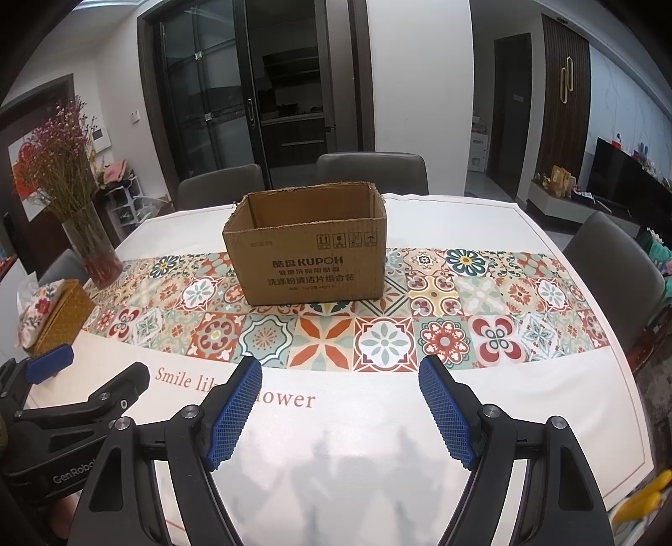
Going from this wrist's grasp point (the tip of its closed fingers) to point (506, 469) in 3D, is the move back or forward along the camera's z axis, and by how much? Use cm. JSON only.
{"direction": "back", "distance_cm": 8.0}

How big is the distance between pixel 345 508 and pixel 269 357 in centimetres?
23.7

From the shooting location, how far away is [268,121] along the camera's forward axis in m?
2.829

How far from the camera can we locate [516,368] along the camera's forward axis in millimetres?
309

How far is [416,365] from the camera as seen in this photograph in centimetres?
33.9

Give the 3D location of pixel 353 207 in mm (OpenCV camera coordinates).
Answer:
(25, -153, 467)

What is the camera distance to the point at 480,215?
25.43 inches

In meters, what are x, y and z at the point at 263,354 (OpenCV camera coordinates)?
(-0.114, 0.098, 0.369)

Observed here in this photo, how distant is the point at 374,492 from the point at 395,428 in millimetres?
85

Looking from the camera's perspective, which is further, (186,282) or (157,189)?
(157,189)

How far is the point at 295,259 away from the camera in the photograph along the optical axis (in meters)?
0.370

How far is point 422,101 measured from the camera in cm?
113.8

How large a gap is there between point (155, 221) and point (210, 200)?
0.873 feet

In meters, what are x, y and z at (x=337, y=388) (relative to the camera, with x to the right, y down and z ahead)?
(-0.003, 0.130, 0.324)

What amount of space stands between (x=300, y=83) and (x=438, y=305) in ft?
12.654

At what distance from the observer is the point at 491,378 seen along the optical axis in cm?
30.6

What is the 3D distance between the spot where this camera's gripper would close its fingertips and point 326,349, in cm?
24.7

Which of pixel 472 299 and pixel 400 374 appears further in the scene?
pixel 472 299

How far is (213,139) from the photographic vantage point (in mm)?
1447

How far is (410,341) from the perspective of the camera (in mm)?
368

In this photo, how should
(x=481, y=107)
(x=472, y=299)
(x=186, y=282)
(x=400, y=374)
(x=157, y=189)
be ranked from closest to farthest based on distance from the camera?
(x=400, y=374), (x=472, y=299), (x=186, y=282), (x=157, y=189), (x=481, y=107)

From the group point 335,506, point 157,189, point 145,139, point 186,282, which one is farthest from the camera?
point 157,189

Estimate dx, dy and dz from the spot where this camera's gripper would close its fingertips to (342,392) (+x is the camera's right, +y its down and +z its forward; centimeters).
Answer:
(0.2, 9.7, 19.0)

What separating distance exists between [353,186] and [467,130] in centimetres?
132.2

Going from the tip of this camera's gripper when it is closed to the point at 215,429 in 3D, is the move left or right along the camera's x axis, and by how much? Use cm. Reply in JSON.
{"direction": "left", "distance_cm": 4.3}

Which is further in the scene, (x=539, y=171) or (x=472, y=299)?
(x=539, y=171)

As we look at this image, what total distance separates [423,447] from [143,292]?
2.157ft
